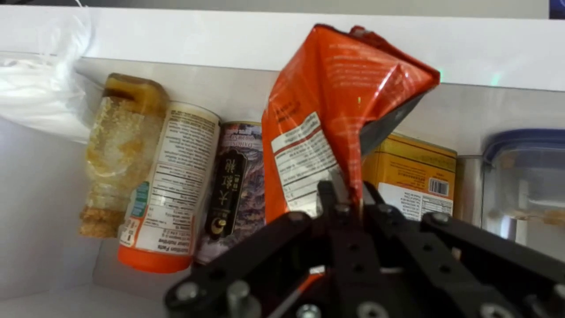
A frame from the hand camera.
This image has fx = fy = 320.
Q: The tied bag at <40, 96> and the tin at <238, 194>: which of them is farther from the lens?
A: The tin
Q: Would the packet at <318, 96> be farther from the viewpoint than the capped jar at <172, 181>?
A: No
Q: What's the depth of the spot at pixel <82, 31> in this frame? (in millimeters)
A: 229 mm
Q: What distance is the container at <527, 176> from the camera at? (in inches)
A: 9.1 in
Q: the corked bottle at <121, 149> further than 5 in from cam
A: Yes
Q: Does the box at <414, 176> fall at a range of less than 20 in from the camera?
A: Yes
